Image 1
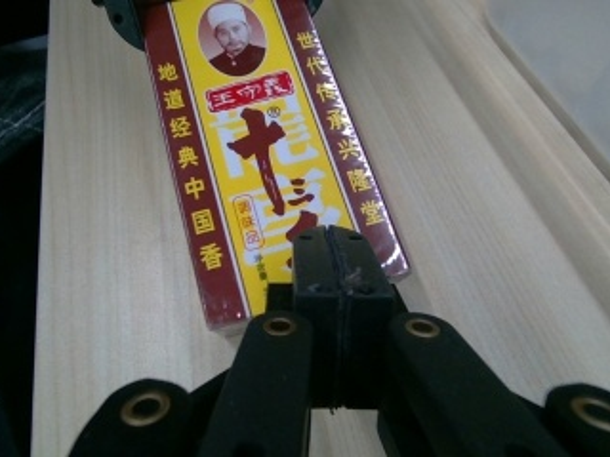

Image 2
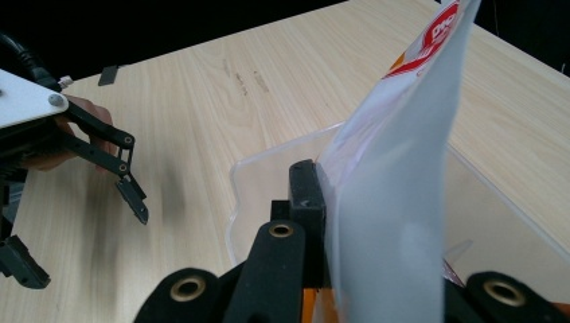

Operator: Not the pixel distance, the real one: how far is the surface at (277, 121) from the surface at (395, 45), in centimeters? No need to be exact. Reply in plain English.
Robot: About 21 cm, straight-line.
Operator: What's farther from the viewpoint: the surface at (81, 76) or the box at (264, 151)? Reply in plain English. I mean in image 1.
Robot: It would be the surface at (81, 76).
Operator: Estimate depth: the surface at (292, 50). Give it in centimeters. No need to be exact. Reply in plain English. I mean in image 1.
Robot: 13 cm, roughly.
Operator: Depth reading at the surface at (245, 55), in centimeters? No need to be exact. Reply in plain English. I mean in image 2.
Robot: The depth is 43 cm.
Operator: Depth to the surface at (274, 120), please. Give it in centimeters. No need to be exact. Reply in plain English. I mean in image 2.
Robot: The depth is 34 cm.
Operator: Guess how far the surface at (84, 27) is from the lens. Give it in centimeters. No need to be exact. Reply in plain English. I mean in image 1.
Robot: The depth is 22 cm.
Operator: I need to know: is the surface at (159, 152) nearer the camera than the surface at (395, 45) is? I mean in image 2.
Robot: Yes.
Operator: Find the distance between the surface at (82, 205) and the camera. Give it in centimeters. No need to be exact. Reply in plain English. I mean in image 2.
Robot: It's 29 cm away.
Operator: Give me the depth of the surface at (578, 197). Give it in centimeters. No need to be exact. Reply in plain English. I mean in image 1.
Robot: Around 15 cm.
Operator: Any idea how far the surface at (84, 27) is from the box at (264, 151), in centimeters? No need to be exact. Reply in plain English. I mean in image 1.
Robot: I get 17 cm.
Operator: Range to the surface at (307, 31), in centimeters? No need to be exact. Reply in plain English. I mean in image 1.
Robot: I'd estimate 14 cm.
